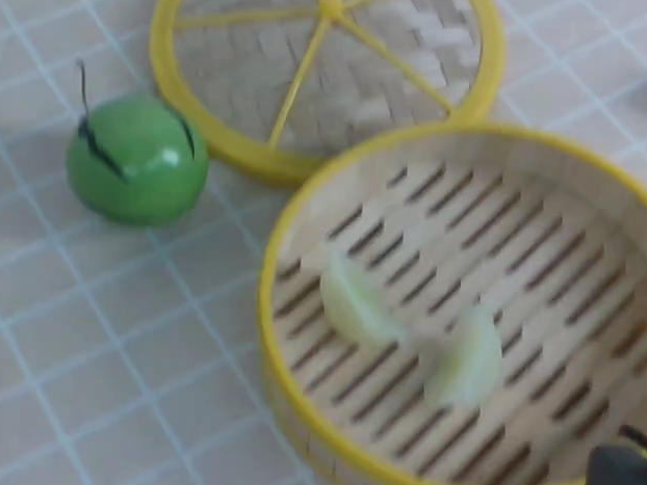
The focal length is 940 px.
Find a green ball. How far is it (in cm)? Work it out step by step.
Pixel: (135, 161)
Opposite edges: (78, 131), (200, 192)
Size in pixels = sqrt((200 - 78)^2 + (192 - 131)^2) = 136 px
Physical size: about 7.2 cm
Depth = focal length * physical size / size in pixels = 940 * 7.2 / 136 = 49.8 cm
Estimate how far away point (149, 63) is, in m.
0.600
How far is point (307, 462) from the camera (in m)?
0.474
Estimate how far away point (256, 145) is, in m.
0.547
